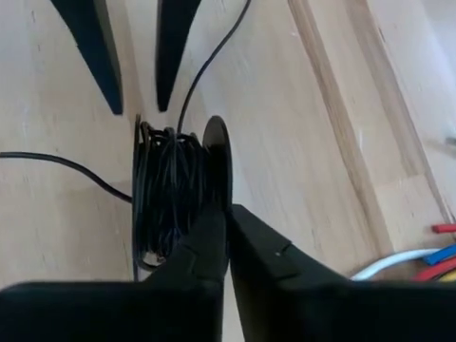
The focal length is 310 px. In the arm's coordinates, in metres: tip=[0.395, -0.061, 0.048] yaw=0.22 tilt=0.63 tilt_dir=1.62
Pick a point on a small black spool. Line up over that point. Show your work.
Small black spool: at (182, 169)
Where the gripper would land: (202, 229)
Offset right in the image ≈ -0.014 m
Offset up in the image ≈ 0.019 m
Image right, in the arm's axes = (cos(yaw), sin(yaw)) = (cos(0.22), sin(0.22)) = (0.976, 0.218)
Image up, in the arm's axes = (-sin(yaw), cos(yaw)) = (-0.218, 0.976)
Move = offset right × image right + offset up × image up = -0.014 × (0.976, 0.218) + 0.019 × (-0.218, 0.976) = (-0.018, 0.015) m
Goal = tip + move = (0.395, -0.061) + (-0.018, 0.015) = (0.377, -0.046) m
Length of the move = √((-0.018)² + 0.015²) = 0.023 m
Already lined up (within 0.02 m)? 0.023 ≥ 0.02, so no
